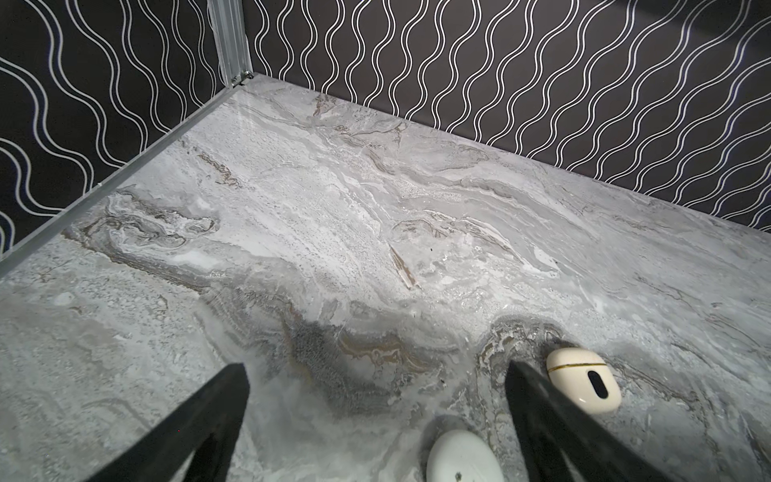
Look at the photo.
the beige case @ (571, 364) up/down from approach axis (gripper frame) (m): 0.109 down
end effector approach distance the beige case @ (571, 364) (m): 0.088
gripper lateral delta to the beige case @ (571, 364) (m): 0.162 right
